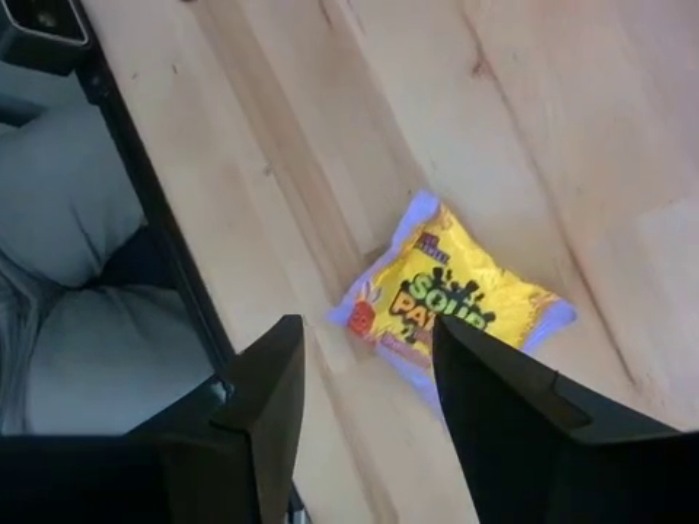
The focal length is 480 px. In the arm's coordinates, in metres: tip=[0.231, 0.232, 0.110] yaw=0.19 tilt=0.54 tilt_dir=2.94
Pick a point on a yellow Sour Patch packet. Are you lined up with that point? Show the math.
Yellow Sour Patch packet: at (456, 297)
Spot straight below the gripper: (475, 275)
Offset right in the picture ≈ -0.007 m
Offset up in the picture ≈ -0.010 m
Picture right, in the arm's axes = (cos(yaw), sin(yaw)) = (cos(0.19), sin(0.19)) = (0.982, 0.189)
Picture up, in the arm's axes = (-sin(yaw), cos(yaw)) = (-0.189, 0.982)
Move = offset right * picture right + offset up * picture up = -0.007 * (0.982, 0.189) + (-0.010) * (-0.189, 0.982) = (-0.005, -0.011) m
Target = tip + move = (0.231, 0.232) + (-0.005, -0.011) = (0.226, 0.221) m
Distance to move = sqrt((-0.005)^2 + (-0.011)^2) = 0.012 m
Lined up (within 0.02 m)? 0.012 < 0.02, so yes
